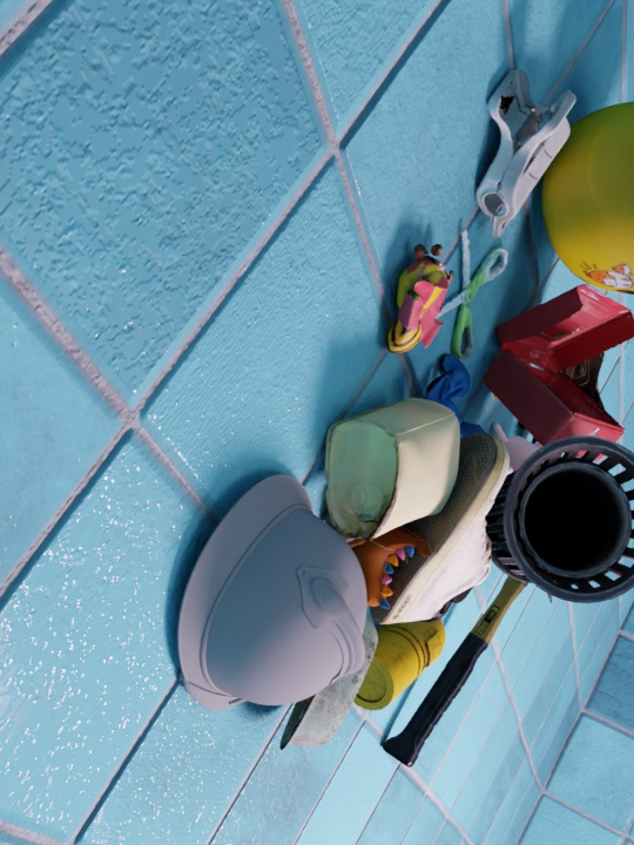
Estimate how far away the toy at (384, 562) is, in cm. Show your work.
Edges: (363, 573), (431, 552)
Real size across the line of sight ≈ 7.0 cm
Apparent size = sqrt((431 - 363)^2 + (573 - 552)^2) = 71 px
Focal length ≈ 1080 px
Depth = focal length * real size / apparent size = 1080 * 7.0 / 71 = 106.5 cm
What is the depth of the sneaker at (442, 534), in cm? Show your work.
Edges: (487, 432), (415, 621)
Real size across the line of sight ≈ 20.2 cm
Apparent size = sqrt((487 - 415)^2 + (621 - 432)^2) = 202 px
Depth = focal length * real size / apparent size = 1080 * 20.2 / 202 = 108.0 cm
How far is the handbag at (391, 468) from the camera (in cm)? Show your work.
Edges: (391, 404), (391, 529)
Real size across the line of sight ≈ 11.3 cm
Apparent size = 529 - 404 = 125 px
Depth = focal length * real size / apparent size = 1080 * 11.3 / 125 = 97.6 cm
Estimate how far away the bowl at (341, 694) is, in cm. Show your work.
Edges: (376, 626), (283, 748)
Real size across the line of sight ≈ 14.8 cm
Apparent size = sqrt((376 - 283)^2 + (748 - 626)^2) = 153 px
Depth = focal length * real size / apparent size = 1080 * 14.8 / 153 = 104.5 cm
